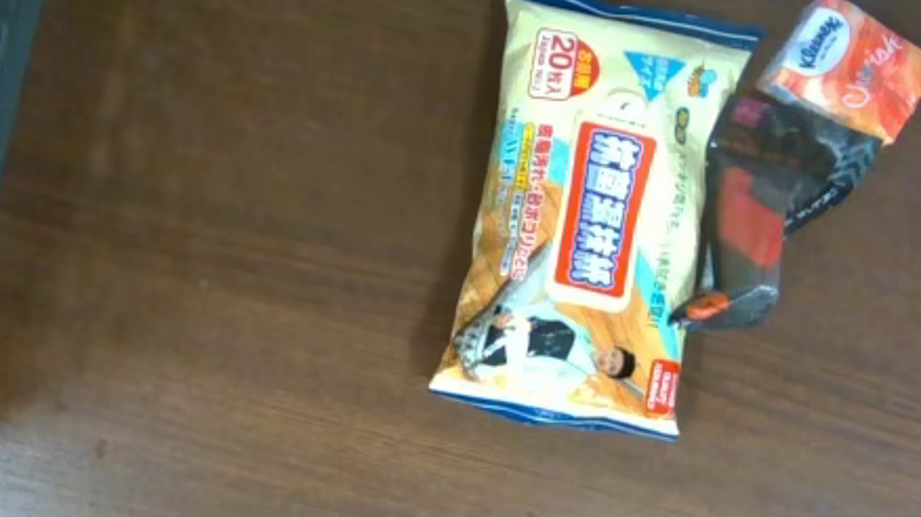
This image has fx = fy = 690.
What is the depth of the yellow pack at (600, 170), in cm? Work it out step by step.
Actual span ≈ 22.5 cm
Edge pixels: (548, 423), (634, 8)
Span in the image = √((634 - 548)² + (423 - 8)²) = 424 px
Depth = focal length × actual span / span in the image = 690 × 22.5 / 424 = 36.6 cm
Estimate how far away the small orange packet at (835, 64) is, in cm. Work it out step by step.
Actual span ≈ 7.4 cm
Edge pixels: (791, 36), (909, 113)
Span in the image = √((909 - 791)² + (113 - 36)²) = 141 px
Depth = focal length × actual span / span in the image = 690 × 7.4 / 141 = 36.2 cm
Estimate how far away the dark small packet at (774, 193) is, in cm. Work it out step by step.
Actual span ≈ 12.4 cm
Edge pixels: (720, 327), (807, 113)
Span in the image = √((807 - 720)² + (327 - 113)²) = 231 px
Depth = focal length × actual span / span in the image = 690 × 12.4 / 231 = 37.0 cm
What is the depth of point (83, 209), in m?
0.374
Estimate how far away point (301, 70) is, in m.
0.377
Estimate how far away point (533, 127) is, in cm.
34.9
